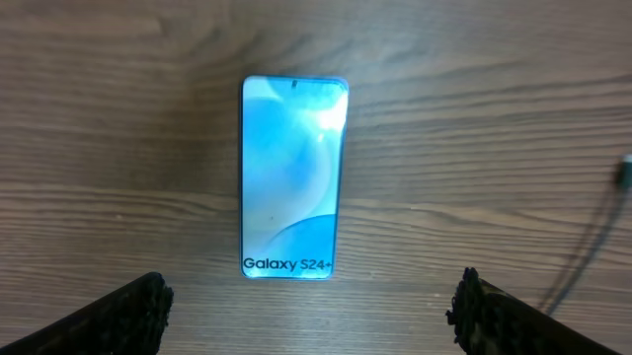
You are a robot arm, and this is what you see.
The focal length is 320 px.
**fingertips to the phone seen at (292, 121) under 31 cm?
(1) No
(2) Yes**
2

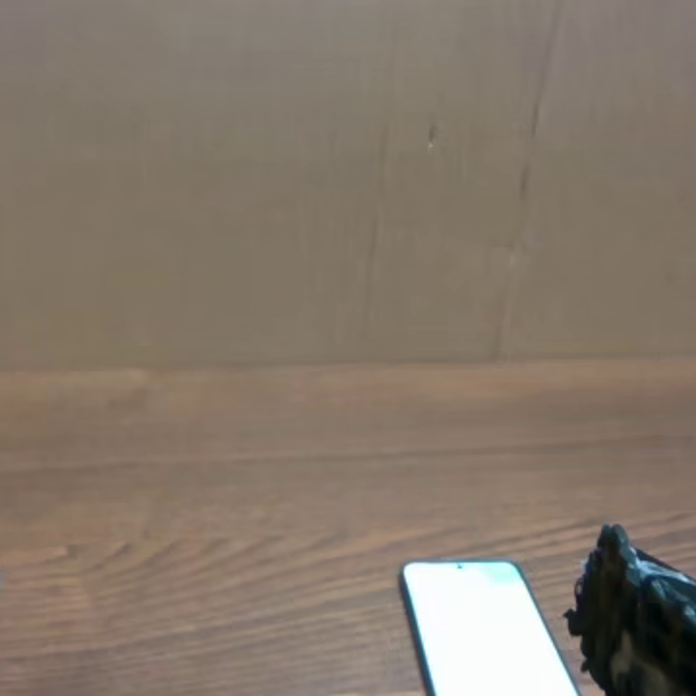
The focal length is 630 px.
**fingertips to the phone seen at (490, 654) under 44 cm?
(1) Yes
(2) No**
1

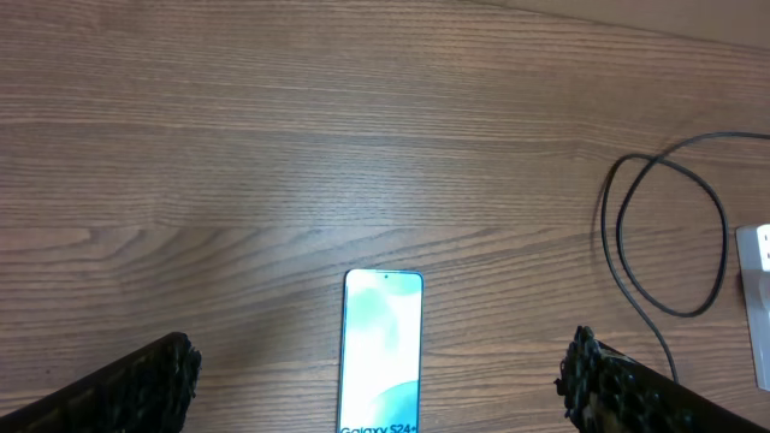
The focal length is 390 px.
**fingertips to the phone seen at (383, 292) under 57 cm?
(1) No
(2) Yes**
2

